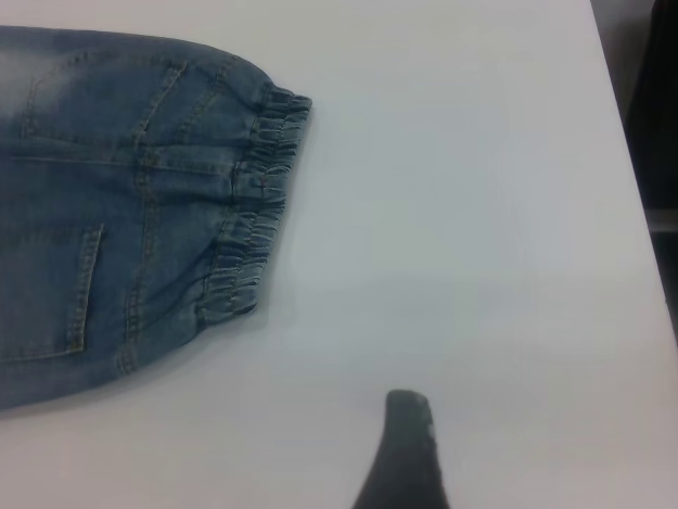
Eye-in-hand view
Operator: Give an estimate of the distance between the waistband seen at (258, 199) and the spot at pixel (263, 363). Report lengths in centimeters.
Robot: 13.2 cm
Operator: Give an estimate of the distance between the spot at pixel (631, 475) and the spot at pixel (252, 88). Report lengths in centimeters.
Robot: 39.9 cm
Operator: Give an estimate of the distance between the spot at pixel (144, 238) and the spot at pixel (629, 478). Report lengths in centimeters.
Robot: 36.3 cm
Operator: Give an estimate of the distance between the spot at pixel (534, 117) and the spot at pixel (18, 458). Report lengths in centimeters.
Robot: 44.6 cm
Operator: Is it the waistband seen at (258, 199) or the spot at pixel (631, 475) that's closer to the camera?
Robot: The spot at pixel (631, 475)
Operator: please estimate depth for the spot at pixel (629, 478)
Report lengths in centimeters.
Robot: 38.0 cm
